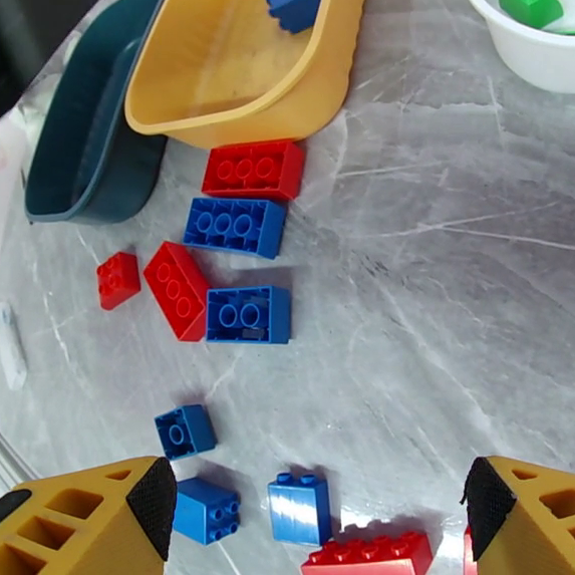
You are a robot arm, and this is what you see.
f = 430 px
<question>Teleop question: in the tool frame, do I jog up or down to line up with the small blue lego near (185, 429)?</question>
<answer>down</answer>
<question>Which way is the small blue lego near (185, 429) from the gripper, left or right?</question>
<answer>left</answer>
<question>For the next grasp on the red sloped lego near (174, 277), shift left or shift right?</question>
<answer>left</answer>
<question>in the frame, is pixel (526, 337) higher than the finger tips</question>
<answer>yes</answer>
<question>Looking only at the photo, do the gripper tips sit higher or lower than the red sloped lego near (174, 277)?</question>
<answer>lower</answer>
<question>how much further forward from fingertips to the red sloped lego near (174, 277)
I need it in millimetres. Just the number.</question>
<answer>182</answer>
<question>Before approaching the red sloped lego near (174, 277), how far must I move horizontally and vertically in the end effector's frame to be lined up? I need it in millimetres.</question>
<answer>left: 97, then down: 43</answer>
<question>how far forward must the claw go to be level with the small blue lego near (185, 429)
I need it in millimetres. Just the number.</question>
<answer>119</answer>
